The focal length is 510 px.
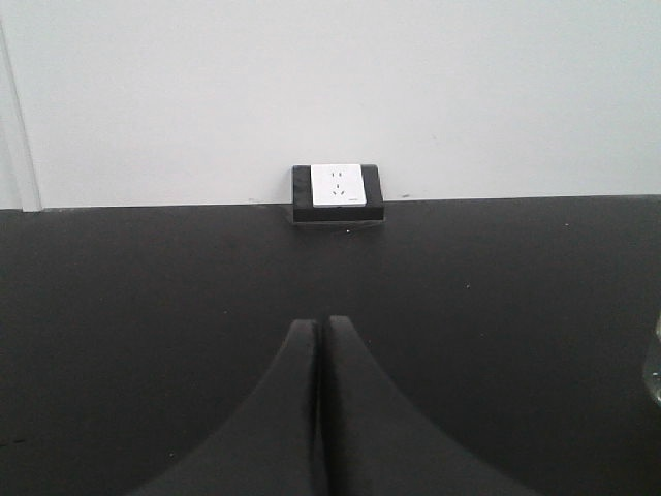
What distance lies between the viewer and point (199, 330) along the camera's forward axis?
0.535 metres

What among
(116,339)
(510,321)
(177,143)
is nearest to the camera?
(116,339)

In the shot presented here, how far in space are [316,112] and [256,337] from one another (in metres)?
0.432

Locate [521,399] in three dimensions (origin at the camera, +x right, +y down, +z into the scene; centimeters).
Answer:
(17.4, 15.2, 44.3)

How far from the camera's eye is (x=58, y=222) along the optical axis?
801 mm

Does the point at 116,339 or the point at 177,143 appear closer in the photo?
the point at 116,339

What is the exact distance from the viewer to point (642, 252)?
2.340 ft

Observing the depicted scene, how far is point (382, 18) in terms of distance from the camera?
77.9 centimetres

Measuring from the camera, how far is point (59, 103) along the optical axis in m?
0.796

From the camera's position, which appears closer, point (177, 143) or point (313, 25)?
point (313, 25)

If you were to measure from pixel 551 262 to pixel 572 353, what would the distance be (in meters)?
0.205

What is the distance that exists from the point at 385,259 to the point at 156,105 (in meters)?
0.437

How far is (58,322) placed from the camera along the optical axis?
0.548 m

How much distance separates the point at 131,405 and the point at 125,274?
0.249m

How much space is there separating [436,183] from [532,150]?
6.75 inches

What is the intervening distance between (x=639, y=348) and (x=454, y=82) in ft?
1.587

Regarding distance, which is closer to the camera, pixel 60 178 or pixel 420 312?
pixel 420 312

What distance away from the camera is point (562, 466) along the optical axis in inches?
14.89

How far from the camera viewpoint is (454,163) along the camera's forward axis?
0.885 m

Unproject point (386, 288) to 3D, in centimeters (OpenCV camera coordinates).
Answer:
(8.1, 7.9, 61.6)

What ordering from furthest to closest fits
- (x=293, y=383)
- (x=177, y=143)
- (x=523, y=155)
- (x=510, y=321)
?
1. (x=523, y=155)
2. (x=177, y=143)
3. (x=510, y=321)
4. (x=293, y=383)

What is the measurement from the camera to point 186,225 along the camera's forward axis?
793 mm

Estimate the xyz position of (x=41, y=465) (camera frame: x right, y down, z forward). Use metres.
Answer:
(-0.205, 0.178, 0.376)
